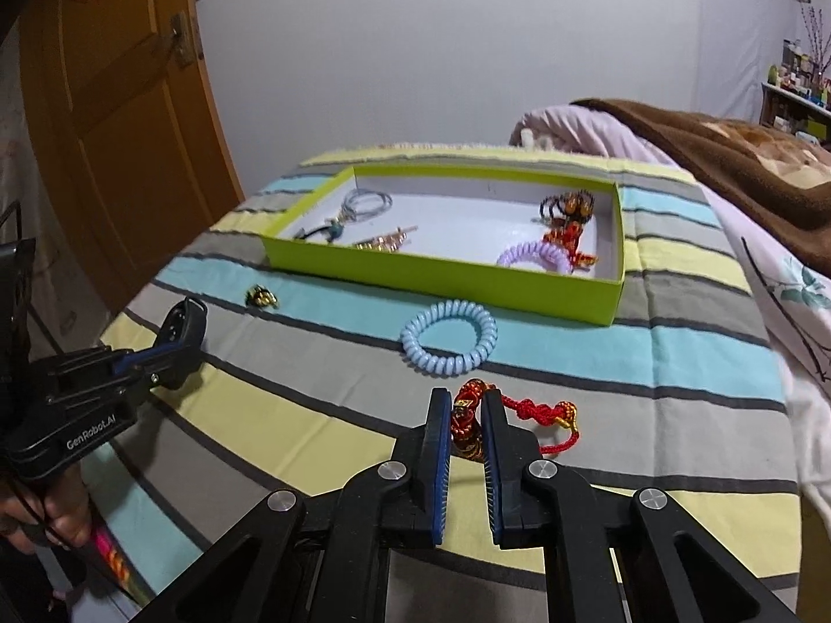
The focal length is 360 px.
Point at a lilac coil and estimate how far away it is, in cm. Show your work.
Location: (521, 252)
Edge pixels: (505, 251), (569, 260)
Span in pixels = sqrt((569 - 505)^2 + (260 - 251)^2) = 65 px
True span ≈ 4.6 cm
Distance from the camera = focal length * true span / span in pixels = 360 * 4.6 / 65 = 25.5 cm
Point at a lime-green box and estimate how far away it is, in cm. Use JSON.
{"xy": [459, 207], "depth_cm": 32.9}
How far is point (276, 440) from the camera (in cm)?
16.5
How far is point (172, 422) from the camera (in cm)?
16.9
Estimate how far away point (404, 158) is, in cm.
45.1
